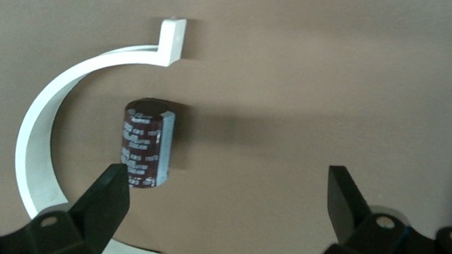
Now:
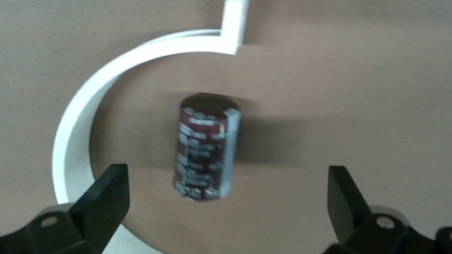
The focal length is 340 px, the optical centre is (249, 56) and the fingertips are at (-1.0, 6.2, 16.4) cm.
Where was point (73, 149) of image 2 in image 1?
[34, 143]
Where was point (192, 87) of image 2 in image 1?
[139, 92]
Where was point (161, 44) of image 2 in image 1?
[111, 56]
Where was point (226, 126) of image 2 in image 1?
[162, 125]
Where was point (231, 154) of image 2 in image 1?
[167, 148]
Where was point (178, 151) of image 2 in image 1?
[123, 145]
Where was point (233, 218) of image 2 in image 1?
[172, 206]
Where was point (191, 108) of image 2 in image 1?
[134, 109]
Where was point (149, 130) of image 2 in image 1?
[102, 128]
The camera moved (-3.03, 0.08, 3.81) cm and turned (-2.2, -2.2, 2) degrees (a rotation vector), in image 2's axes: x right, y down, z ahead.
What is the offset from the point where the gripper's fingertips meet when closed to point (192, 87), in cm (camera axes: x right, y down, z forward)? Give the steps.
Match in image 1: (139, 92)
Lens distortion: small
Corrected for the turn = (139, 92) rotated by (2.2, 2.2, -2) degrees = (155, 82)
Shift in x = 155 - 192 = -37 px
Pixels from centre = 155 - 249 = -94 px
Depth = (focal length * move right - pixels from centre * move ahead) / shift = (340 * (-3.03) - (-94) * 3.81) / (-37) = (-1030.2 - (-358.14)) / (-37) = -672.06 / (-37) = 18.2 cm
Right of the camera = (x - centre x) * depth / focal length = (192 - 249) * 18.2 / 340 = -3.1 cm
Down from the camera = (y - centre y) * depth / focal length = (87 - 56) * 18.2 / 340 = 1.7 cm
From the fingertips = (right, down, depth) - fingertips = (-3.1, 1.7, 18.2) - (-1.0, 6.2, 16.4) = (-2.1, -4.5, 1.8) cm
Would the fingertips close on that exact spot? no
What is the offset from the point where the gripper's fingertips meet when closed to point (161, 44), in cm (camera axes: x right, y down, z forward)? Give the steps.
Match in image 1: (111, 56)
Lens distortion: small
Corrected for the turn = (111, 56) rotated by (2.2, 2.2, -2) degrees = (126, 48)
Shift in x = 126 - 161 = -35 px
Pixels from centre = 126 - 249 = -123 px
Depth = (focal length * move right - pixels from centre * move ahead) / shift = (340 * (-3.03) - (-123) * 3.81) / (-35) = (-1030.2 - (-468.63)) / (-35) = -561.57 / (-35) = 16.0 cm
Right of the camera = (x - centre x) * depth / focal length = (161 - 249) * 16.0 / 340 = -4.1 cm
Down from the camera = (y - centre y) * depth / focal length = (44 - 56) * 16.0 / 340 = -0.6 cm
From the fingertips = (right, down, depth) - fingertips = (-4.1, -0.6, 16.0) - (-1.0, 6.2, 16.4) = (-3.1, -6.8, -0.4) cm
Would the fingertips close on that exact spot? no
